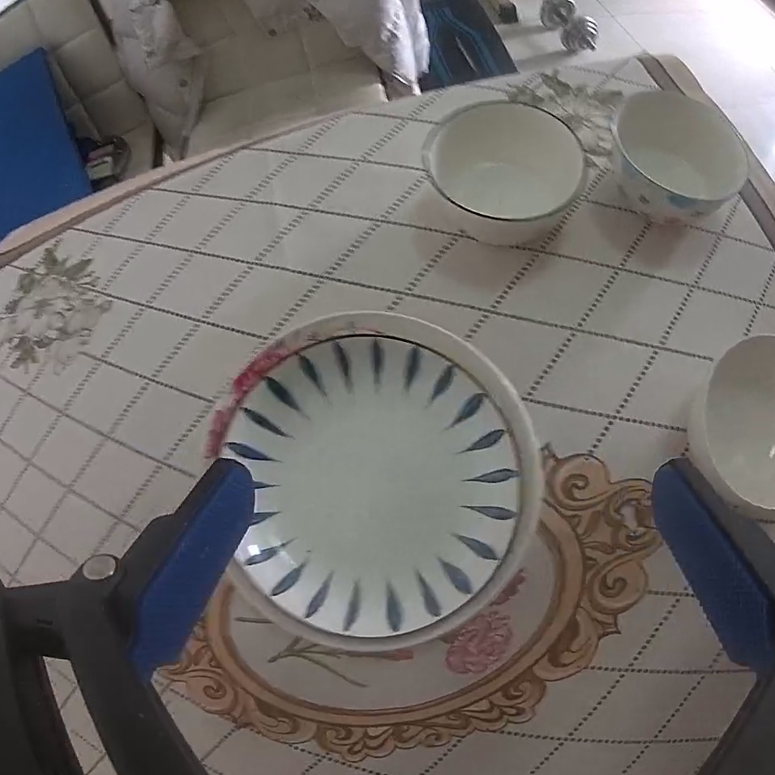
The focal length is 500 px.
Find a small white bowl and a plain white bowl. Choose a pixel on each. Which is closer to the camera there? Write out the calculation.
Small white bowl: pixel (507, 167), depth ≈ 39.9 cm
Plain white bowl: pixel (764, 419), depth ≈ 31.3 cm
Compare the depths: 31.3 < 39.9
Answer: plain white bowl
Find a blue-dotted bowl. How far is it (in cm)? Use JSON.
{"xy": [390, 452], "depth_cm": 29.5}
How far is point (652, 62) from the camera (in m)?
0.46
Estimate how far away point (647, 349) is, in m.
0.34
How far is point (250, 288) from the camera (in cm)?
36.7
